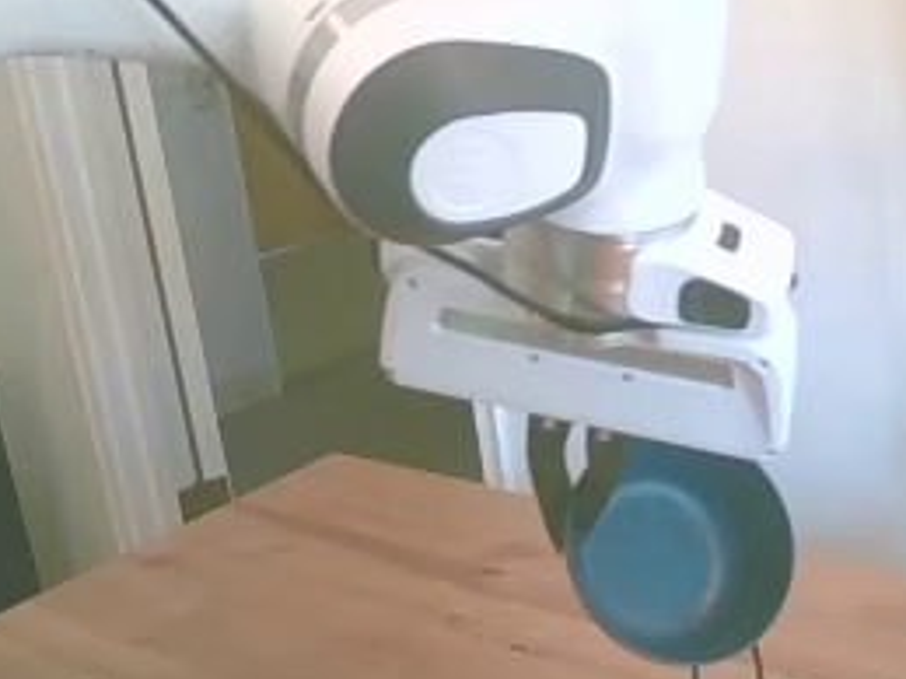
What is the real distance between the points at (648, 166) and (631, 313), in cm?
6.9
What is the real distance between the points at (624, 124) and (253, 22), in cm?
16.0
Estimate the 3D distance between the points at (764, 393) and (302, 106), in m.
0.243
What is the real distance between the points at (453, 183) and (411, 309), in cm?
15.5
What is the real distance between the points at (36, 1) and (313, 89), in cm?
11.0
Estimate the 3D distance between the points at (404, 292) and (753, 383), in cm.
16.7
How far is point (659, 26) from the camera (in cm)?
52.2
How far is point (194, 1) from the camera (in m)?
0.559
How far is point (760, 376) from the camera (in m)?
0.612
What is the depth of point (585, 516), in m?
0.701
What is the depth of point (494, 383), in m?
0.661
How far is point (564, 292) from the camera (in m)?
0.590
